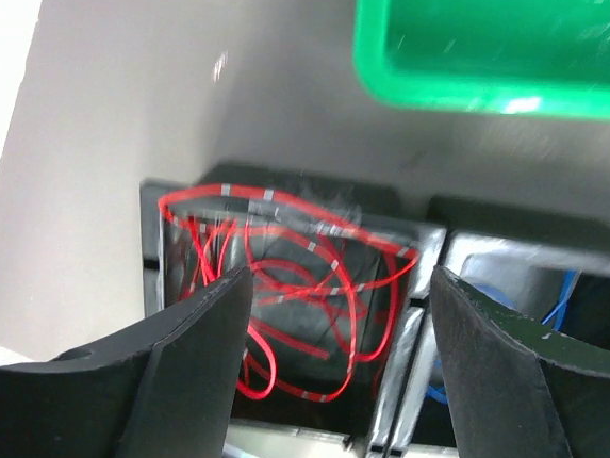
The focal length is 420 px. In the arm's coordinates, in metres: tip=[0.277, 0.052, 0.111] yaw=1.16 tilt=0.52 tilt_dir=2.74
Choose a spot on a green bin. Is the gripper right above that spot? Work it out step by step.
Green bin: pixel (541, 42)
Where the gripper would land: (340, 199)
Error right in the picture ≈ 0.100 m
Error up in the picture ≈ 0.084 m
Picture right, in the arm's axes = (cos(yaw), sin(yaw)) = (cos(1.16), sin(1.16)) = (0.399, 0.917)
Picture up, in the arm's axes = (-sin(yaw), cos(yaw)) = (-0.917, 0.399)
Move = error right · picture right + error up · picture up = 0.100 · (0.399, 0.917) + 0.084 · (-0.917, 0.399) = (-0.037, 0.125) m
Target = tip + move = (0.277, 0.052) + (-0.037, 0.125) = (0.240, 0.177) m
Distance to move = √((-0.037)² + 0.125²) = 0.130 m
Lined up (within 0.02 m)? 0.130 ≥ 0.02, so no
